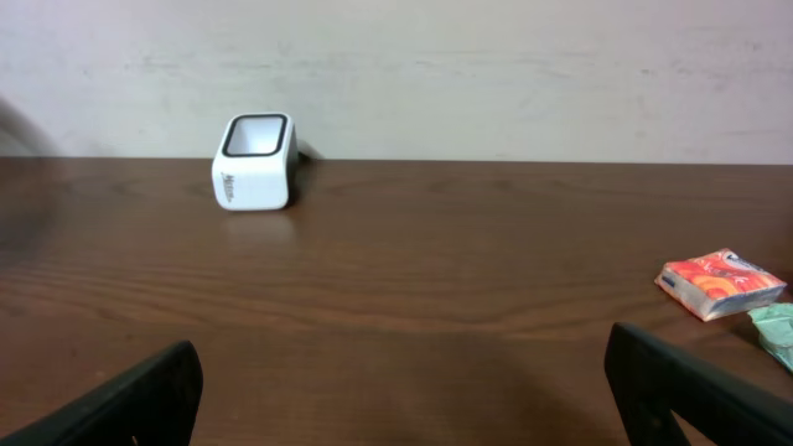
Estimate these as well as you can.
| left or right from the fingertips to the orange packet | Right. |
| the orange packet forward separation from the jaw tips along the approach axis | 19.9 cm. |
